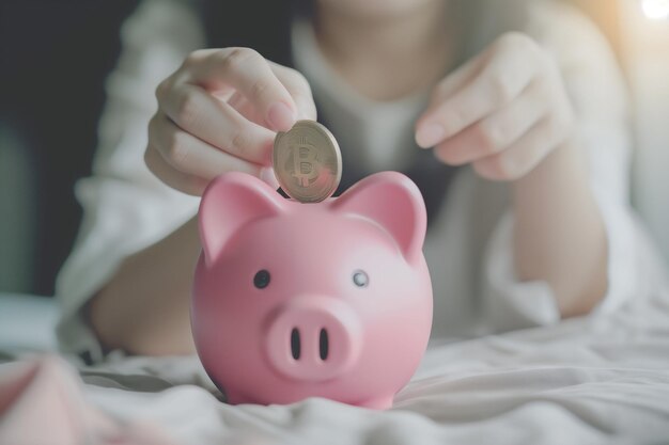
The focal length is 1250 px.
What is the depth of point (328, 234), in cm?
57.6
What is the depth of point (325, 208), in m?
0.59
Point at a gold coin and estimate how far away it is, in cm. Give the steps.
Pixel: (307, 161)
Edge pixels: (298, 121), (315, 202)
Apparent size = √((315 - 298)² + (202 - 121)²) = 83 px
Actual size ≈ 4.0 cm
Distance from the camera = focal length × actual size / apparent size = 1250 × 4.0 / 83 = 60.2 cm
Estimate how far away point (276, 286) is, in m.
0.57
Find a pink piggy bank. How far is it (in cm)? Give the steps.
Pixel: (311, 291)
Edge pixels: (193, 300), (431, 285)
Apparent size = √((431 - 193)² + (300 - 285)²) = 238 px
Actual size ≈ 10.9 cm
Distance from the camera = focal length × actual size / apparent size = 1250 × 10.9 / 238 = 57.2 cm
